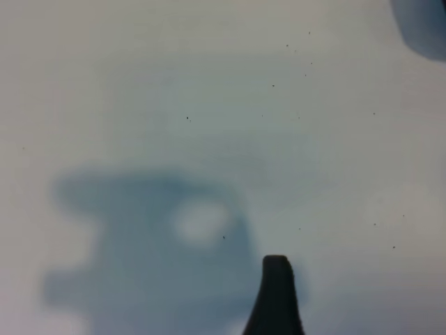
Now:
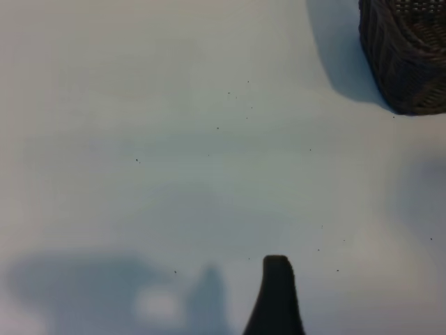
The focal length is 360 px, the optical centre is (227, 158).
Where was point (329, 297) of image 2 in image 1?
[373, 298]
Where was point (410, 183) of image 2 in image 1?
out of view
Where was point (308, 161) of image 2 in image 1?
[363, 148]
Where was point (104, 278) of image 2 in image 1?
[143, 257]
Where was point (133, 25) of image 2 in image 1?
out of view
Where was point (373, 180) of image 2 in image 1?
[436, 174]
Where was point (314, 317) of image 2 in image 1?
[356, 318]
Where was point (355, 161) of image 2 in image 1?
[417, 151]
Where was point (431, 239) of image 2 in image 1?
out of view
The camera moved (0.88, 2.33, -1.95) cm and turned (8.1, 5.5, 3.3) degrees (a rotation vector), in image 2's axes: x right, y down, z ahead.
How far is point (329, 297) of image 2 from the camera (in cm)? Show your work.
Match in image 1: (373, 298)
Lens distortion: small
Without the rotation = (373, 298) rotated by (-8.1, -5.5, -3.3) degrees = (352, 346)
Parallax in y = 346 - 297 = 49 px
Pixels from centre = 346 - 158 = 188 px
Depth = (focal length · move down - pixels from centre · move ahead) / parallax = (360 · 2.33 - 188 · (-1.95)) / 49 = (838.8 - (-366.6)) / 49 = 1205.4 / 49 = 24.6 cm
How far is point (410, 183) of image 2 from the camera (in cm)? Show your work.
Match in image 1: out of view, so can't triangulate
Estimated depth ≈ 29.1 cm
